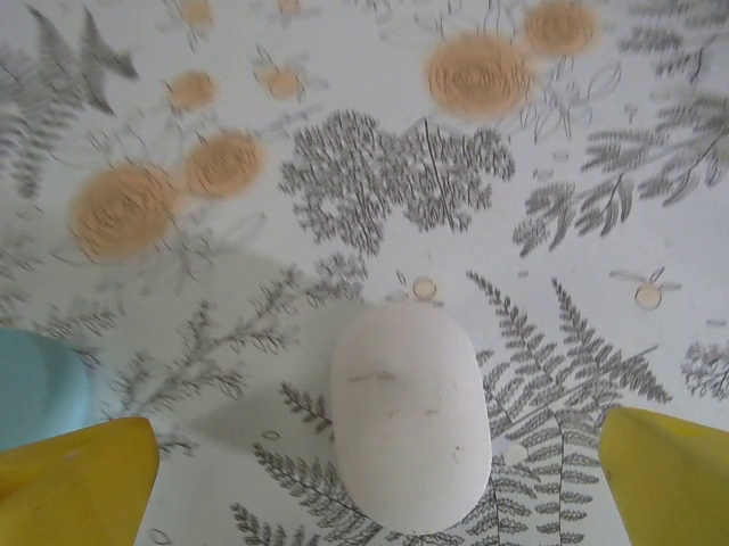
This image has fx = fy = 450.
> Where along the depth axis is pixel (245,241), counting from the camera?
15.9 centimetres
> How far do you reckon pixel (21,423) is from pixel (245,241)?
8.3 centimetres
> Let me know whether pixel (182,178) is farther from the camera than 30 centimetres. Yes or no?
no
> I'd like the distance from the camera to pixel (103,18).
19.7 centimetres
> What is the distance between the camera and pixel (164,366)?
14.7 centimetres
